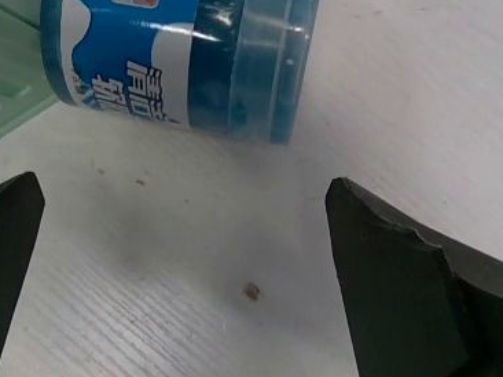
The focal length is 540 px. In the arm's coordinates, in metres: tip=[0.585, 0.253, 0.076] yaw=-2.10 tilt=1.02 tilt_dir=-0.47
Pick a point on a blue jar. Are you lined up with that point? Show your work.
Blue jar: at (179, 11)
Spot straight below the gripper: (201, 192)
Offset right in the image ≈ 0.002 m
Offset up in the image ≈ 0.043 m
Image right, in the arm's axes = (cos(yaw), sin(yaw)) = (cos(-2.10), sin(-2.10)) = (-0.505, -0.863)
Image up, in the arm's axes = (-sin(yaw), cos(yaw)) = (0.863, -0.505)
Move = offset right · image right + offset up · image up = 0.002 · (-0.505, -0.863) + 0.043 · (0.863, -0.505) = (0.036, -0.023) m
Target = tip + move = (0.585, 0.253) + (0.036, -0.023) = (0.621, 0.230) m
Distance to move = √(0.036² + (-0.023)²) = 0.043 m
Lined up (within 0.02 m)? 0.043 ≥ 0.02, so no
